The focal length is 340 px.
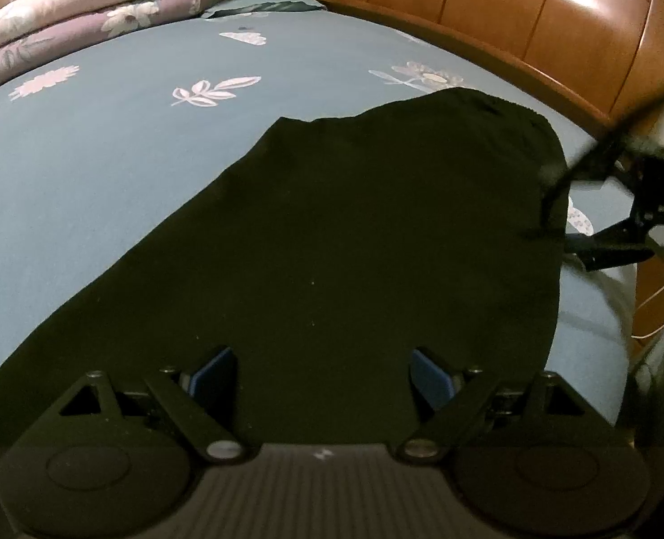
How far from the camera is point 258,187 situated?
22.0cm

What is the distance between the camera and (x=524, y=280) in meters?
0.211

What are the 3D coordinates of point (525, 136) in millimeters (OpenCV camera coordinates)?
(238, -162, 337)

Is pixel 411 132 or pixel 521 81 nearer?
pixel 411 132

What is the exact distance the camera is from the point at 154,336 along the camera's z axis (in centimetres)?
14.3

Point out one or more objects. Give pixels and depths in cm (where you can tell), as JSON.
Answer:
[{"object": "blue patterned bed sheet", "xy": [101, 149], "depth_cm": 24.2}, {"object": "black garment", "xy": [349, 238], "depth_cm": 20.6}, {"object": "thin white cable", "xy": [649, 336]}, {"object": "wooden headboard", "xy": [551, 28], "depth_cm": 50.9}]

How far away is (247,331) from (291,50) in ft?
1.709

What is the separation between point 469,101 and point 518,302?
28.4 cm

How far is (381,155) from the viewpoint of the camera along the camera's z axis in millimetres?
268

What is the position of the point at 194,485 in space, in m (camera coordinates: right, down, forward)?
(-0.025, 0.039, 0.048)

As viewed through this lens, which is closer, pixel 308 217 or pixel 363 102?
pixel 308 217

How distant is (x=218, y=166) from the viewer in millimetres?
245

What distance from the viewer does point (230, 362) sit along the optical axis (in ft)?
0.432

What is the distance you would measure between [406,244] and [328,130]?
0.134 meters

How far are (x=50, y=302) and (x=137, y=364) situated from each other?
0.081 meters

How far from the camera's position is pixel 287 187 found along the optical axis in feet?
0.740

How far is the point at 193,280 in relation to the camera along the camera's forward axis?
0.548ft
